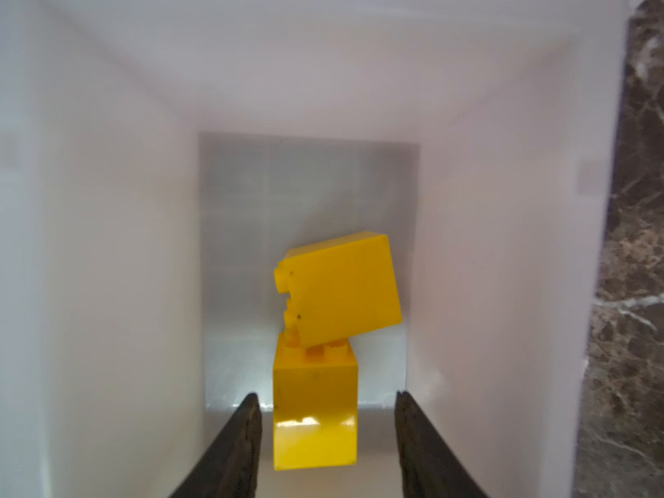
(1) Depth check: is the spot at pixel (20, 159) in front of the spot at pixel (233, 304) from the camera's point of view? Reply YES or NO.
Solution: YES
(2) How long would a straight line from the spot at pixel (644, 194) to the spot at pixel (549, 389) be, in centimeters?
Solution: around 15.1 cm
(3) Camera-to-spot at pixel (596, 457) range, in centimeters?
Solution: around 15.9 cm
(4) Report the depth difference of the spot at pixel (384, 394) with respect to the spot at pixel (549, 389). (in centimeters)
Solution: around 7.8 cm
